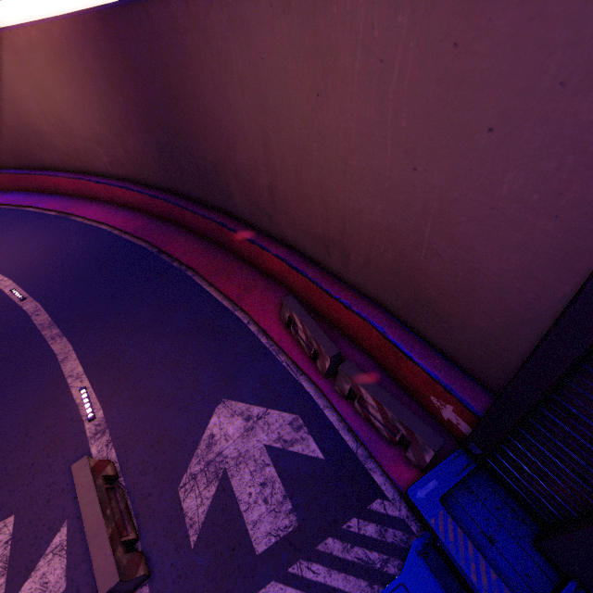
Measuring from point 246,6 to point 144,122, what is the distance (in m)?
7.96

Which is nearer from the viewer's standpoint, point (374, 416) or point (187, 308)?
point (374, 416)

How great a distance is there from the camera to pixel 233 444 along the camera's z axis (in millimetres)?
6863

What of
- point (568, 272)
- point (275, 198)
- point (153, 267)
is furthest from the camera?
point (153, 267)

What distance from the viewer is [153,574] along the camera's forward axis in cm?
536

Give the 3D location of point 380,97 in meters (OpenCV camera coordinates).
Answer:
(1.36, -3.22, 4.80)

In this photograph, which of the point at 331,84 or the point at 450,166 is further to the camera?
the point at 331,84

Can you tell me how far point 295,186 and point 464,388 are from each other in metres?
6.17

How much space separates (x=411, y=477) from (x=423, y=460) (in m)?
0.51

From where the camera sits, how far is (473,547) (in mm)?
4863

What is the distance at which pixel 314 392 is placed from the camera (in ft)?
24.9

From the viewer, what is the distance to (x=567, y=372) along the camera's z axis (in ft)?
11.3

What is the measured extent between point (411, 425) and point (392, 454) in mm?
963

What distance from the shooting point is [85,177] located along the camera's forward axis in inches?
669

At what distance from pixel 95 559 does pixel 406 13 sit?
9.51m

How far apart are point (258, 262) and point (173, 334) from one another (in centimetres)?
382

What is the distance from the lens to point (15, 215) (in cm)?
1762

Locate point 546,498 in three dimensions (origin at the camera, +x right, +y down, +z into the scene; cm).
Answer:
(403, 327, 479)

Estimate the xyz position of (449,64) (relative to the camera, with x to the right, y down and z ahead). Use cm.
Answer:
(197, -298, 380)

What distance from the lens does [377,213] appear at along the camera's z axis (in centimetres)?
608

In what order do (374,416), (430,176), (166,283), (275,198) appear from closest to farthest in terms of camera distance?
(430,176) → (374,416) → (275,198) → (166,283)

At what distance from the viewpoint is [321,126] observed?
6.13 metres

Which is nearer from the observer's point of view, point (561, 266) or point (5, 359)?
point (561, 266)
